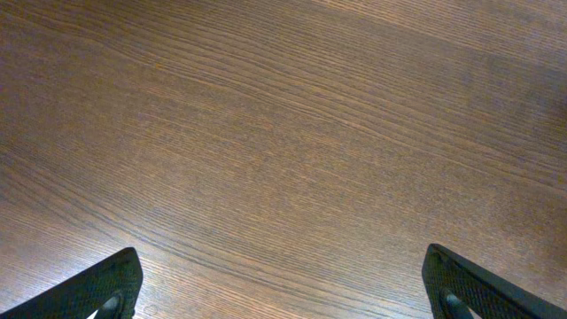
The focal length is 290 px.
How far apart are the surface at x=50, y=171 and the surface at x=482, y=176 in real space, point to point in cm? -> 41.1
From the camera, how far is the surface at x=482, y=176 in cm? -> 25.6
Give me the range from the camera to the surface at x=50, y=171. I need it in cm. -> 28.2
Depth of the surface at x=532, y=275 from the viewer in cm? -> 25.1
